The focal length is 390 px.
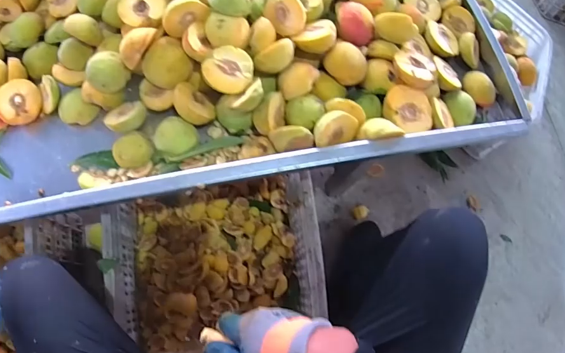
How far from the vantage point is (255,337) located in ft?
1.273

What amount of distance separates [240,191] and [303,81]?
1.253 feet

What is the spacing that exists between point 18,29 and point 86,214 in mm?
518

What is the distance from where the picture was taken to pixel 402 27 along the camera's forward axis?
53.1 cm

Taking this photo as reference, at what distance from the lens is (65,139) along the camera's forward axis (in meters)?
0.522

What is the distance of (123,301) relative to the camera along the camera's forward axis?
62.0 centimetres

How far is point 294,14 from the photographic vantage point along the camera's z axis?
516 mm

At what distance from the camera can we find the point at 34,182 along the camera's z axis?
0.499 metres

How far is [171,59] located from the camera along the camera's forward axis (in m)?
0.492

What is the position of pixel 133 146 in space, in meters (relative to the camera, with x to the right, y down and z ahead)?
(-0.199, -0.043, 0.500)

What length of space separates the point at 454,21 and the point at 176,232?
2.267ft

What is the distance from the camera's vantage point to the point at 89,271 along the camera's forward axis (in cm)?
81.6

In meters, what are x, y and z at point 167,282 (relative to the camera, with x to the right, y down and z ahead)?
(-0.216, 0.204, 0.704)

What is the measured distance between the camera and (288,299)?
2.532 feet

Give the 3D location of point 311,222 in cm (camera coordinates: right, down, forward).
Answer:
(5.0, 7.5, 65.4)
